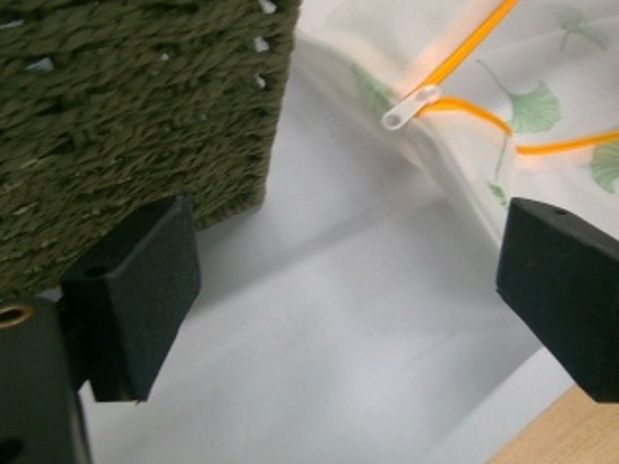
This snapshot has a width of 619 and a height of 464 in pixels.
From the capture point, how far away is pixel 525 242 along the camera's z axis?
0.09 meters

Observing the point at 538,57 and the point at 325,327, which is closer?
the point at 325,327

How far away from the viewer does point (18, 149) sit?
0.09 metres

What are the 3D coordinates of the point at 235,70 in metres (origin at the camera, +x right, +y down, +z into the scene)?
(-0.020, -0.044, 0.114)

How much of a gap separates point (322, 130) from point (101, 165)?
124 mm

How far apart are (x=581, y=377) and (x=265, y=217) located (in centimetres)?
13.6

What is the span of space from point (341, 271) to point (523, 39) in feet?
0.72

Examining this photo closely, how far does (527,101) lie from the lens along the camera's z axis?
25.3cm

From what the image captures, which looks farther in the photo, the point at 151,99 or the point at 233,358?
the point at 233,358

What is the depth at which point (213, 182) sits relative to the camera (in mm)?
157

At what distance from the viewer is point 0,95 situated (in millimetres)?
83

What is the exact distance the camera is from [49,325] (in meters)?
0.07

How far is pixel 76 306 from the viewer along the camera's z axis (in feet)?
0.23

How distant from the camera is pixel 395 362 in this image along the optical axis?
169 mm

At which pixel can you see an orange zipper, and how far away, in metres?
[480,111], 0.217 metres

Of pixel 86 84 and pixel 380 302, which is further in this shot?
pixel 380 302

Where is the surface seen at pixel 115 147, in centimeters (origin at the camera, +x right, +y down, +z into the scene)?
(-5.1, -2.2, 11.2)

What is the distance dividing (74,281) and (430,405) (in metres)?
0.14
